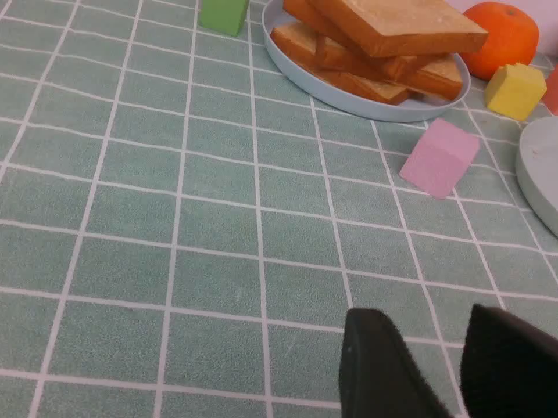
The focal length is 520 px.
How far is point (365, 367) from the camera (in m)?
0.092
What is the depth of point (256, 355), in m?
0.233
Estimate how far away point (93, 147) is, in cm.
30.5
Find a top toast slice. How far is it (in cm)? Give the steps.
Pixel: (396, 28)
Endpoints: (339, 28), (482, 28)
Size in pixels = 482 - 339 = 143 px
Real size ≈ 10.6 cm
Depth = focal length · real size / size in pixels = 520 · 10.6 / 143 = 38.5 cm
